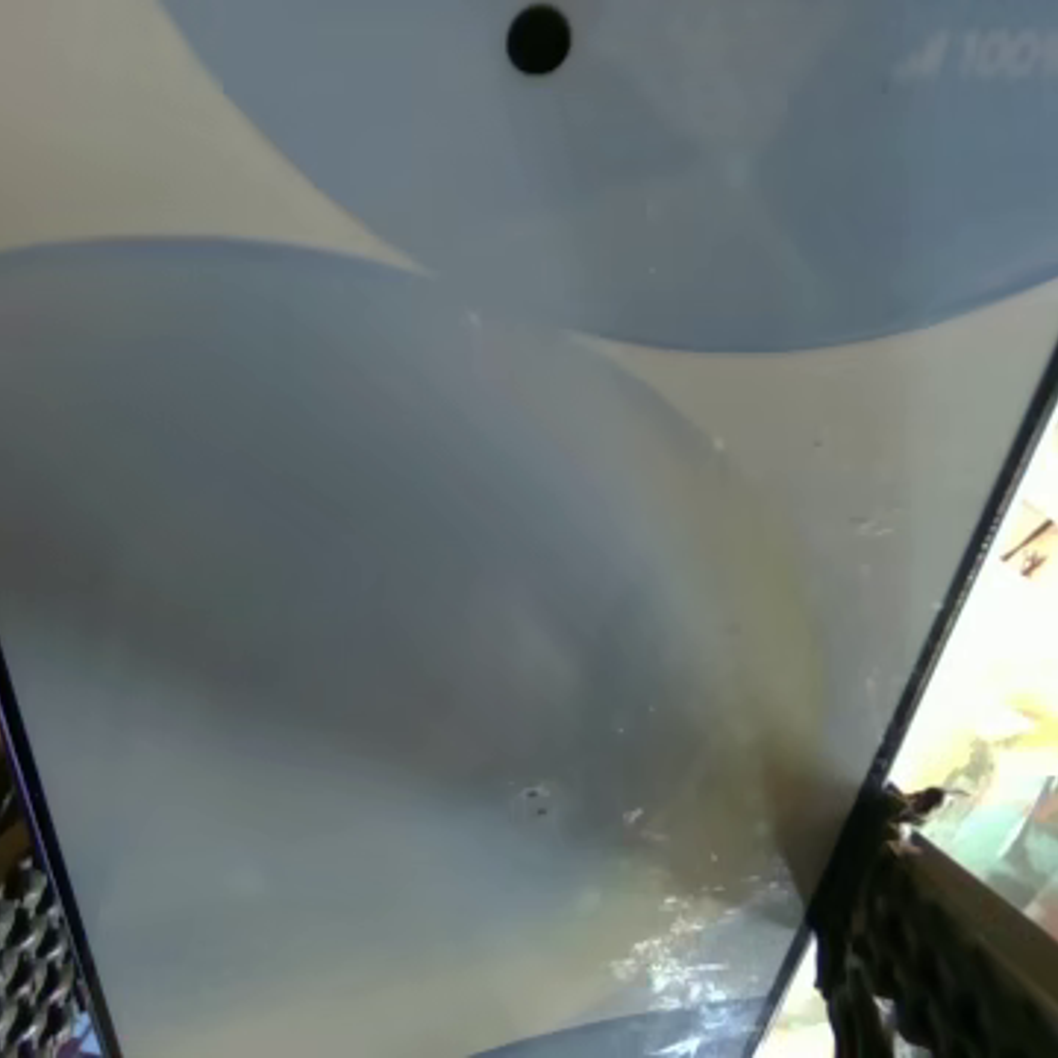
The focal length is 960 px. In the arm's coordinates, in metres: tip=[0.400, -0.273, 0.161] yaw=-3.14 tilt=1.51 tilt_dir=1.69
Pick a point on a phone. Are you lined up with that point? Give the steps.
Phone: pixel (480, 336)
Spot straight below the gripper: (405, 869)
Error right in the image ≈ 0.050 m
Error up in the image ≈ 0.008 m
Image right, in the arm's axes = (cos(yaw), sin(yaw)) = (cos(-3.14), sin(-3.14)) = (-1.000, -0.002)
Image up, in the arm's axes = (-sin(yaw), cos(yaw)) = (0.002, -1.000)
Move = error right × image right + error up × image up = 0.050 × (-1.000, -0.002) + 0.008 × (0.002, -1.000) = (-0.050, -0.008) m
Target = tip + move = (0.400, -0.273) + (-0.050, -0.008) = (0.350, -0.281) m
Distance to move = √((-0.050)² + (-0.008)²) = 0.051 m
Lined up (within 0.02 m)? 0.051 ≥ 0.02, so no
